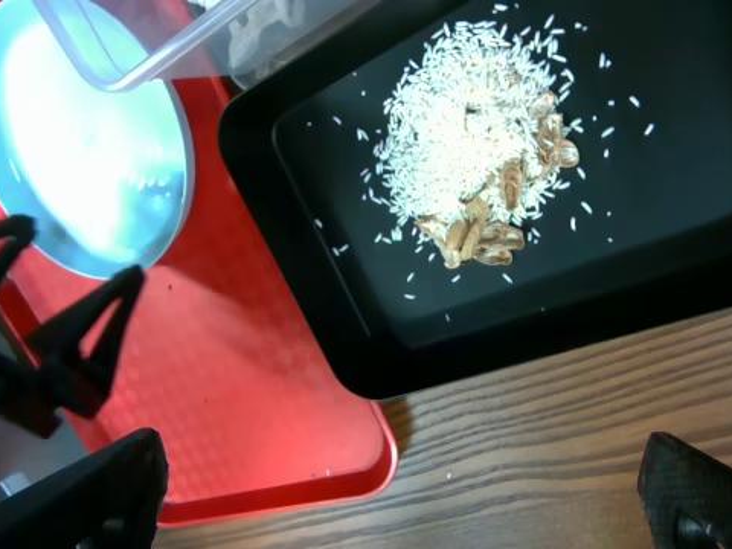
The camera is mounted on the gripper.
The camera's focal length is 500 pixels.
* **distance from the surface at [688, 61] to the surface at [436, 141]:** 122 mm
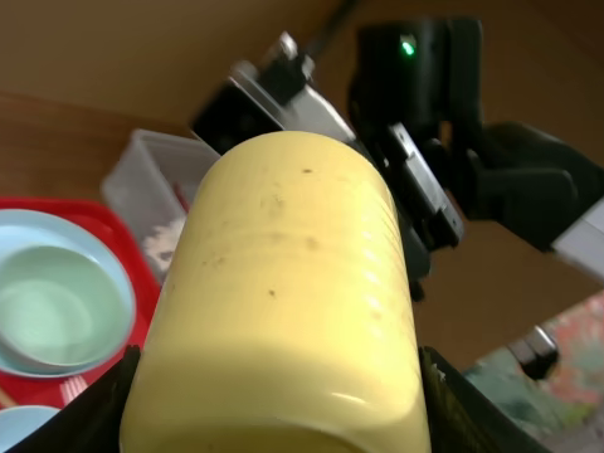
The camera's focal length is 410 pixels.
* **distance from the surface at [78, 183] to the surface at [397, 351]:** 554 mm
